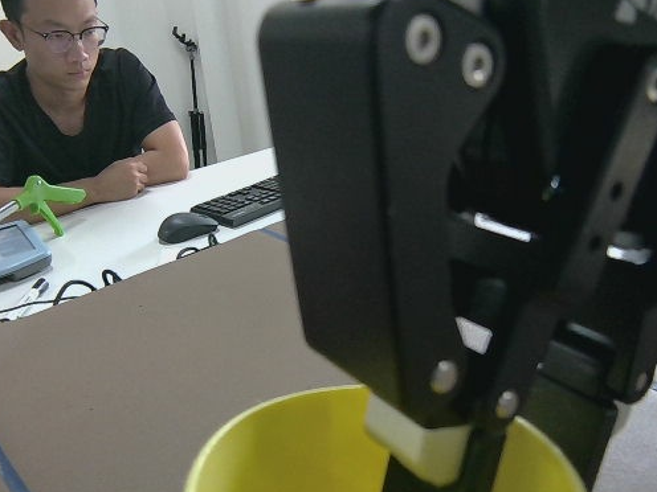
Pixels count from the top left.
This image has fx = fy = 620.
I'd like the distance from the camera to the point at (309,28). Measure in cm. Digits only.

9.2

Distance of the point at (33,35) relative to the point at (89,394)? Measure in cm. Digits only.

89.7

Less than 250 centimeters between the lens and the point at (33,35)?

yes

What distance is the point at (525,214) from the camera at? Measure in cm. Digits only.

11.2

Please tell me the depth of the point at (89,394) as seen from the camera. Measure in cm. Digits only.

52.3

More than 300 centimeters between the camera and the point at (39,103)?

no

